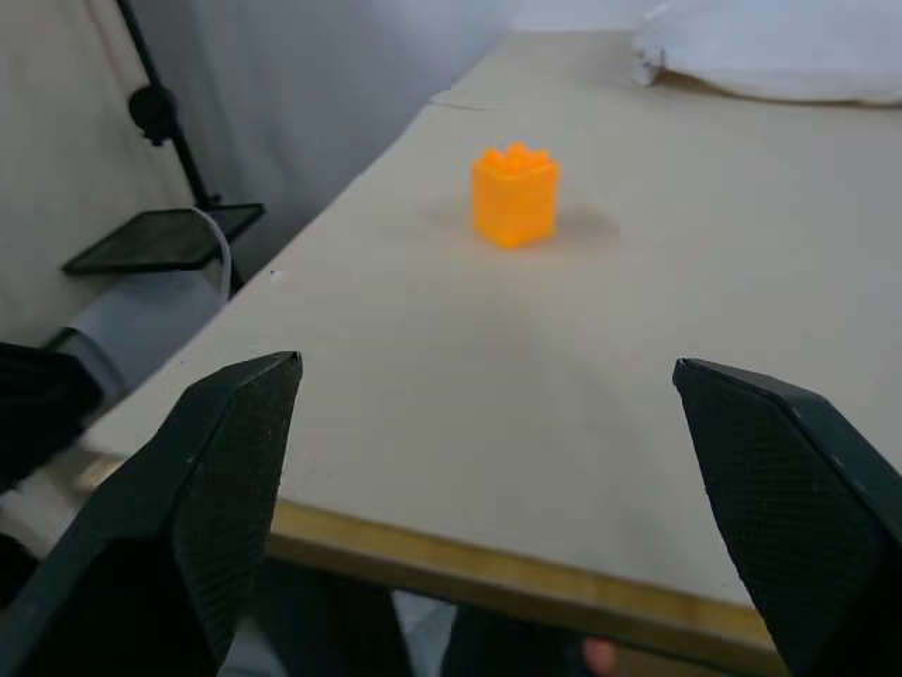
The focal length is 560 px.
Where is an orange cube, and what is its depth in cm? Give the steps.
Location: (515, 193)
Edge pixels: (515, 143), (515, 247)
Span in pixels = 247 - 143 = 104 px
True span: about 5.7 cm
Depth = focal length * true span / span in pixels = 560 * 5.7 / 104 = 30.7 cm
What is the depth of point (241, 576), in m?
0.07
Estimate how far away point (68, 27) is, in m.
0.80
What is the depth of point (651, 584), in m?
0.15
